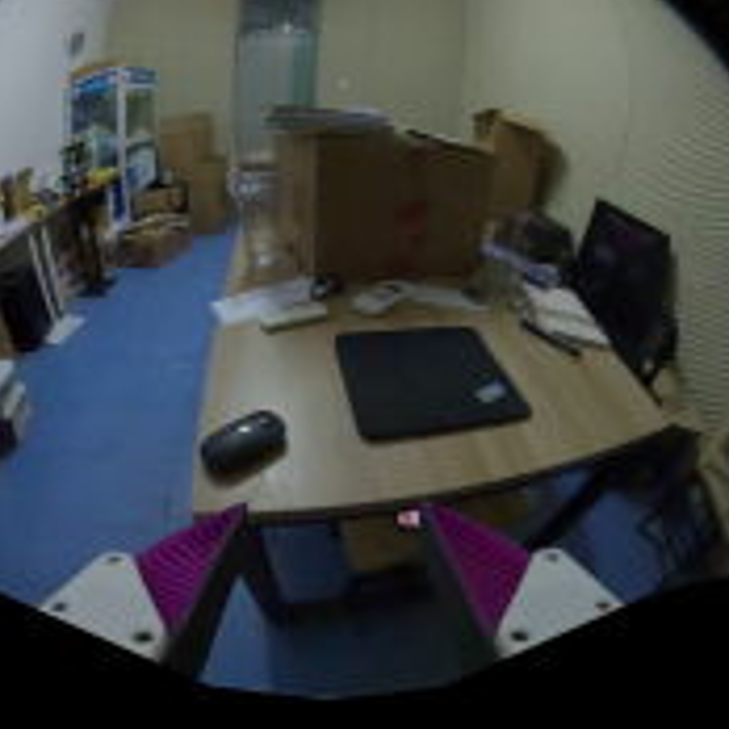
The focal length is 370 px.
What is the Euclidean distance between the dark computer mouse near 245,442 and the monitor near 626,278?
~64.7 inches
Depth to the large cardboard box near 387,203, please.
~26.3 inches
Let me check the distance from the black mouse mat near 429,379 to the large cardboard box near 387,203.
~14.5 inches
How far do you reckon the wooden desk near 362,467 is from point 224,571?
~11.9 inches
